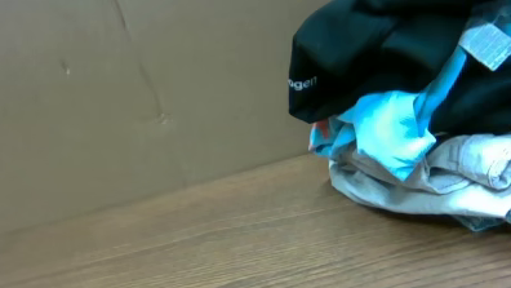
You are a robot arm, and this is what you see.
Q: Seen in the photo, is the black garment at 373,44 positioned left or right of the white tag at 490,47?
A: Left.
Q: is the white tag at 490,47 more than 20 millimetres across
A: Yes.
